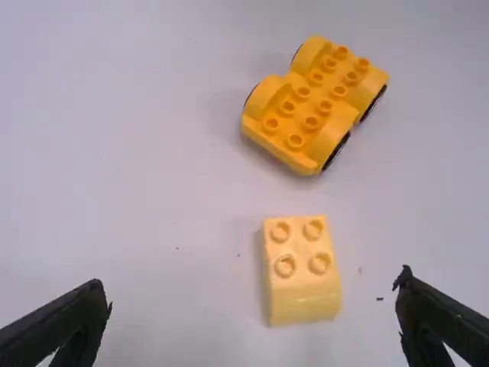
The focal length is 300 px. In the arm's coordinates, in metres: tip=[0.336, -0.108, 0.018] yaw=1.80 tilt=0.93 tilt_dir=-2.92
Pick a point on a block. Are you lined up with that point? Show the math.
Block: at (302, 288)
Spot straight below the gripper: (250, 310)
Offset right in the picture ≈ 0.023 m
Offset up in the picture ≈ 0.008 m
Picture right, in the arm's axes = (cos(yaw), sin(yaw)) = (cos(1.80), sin(1.80)) = (-0.227, 0.974)
Picture up, in the arm's axes = (-sin(yaw), cos(yaw)) = (-0.974, -0.227)
Move = offset right × picture right + offset up × picture up = 0.023 × (-0.227, 0.974) + 0.008 × (-0.974, -0.227) = (-0.013, 0.021) m
Goal = tip + move = (0.336, -0.108) + (-0.013, 0.021) = (0.323, -0.087) m
Distance to move = √((-0.013)² + 0.021²) = 0.025 m
Lined up (within 0.02 m)? 0.025 ≥ 0.02, so no
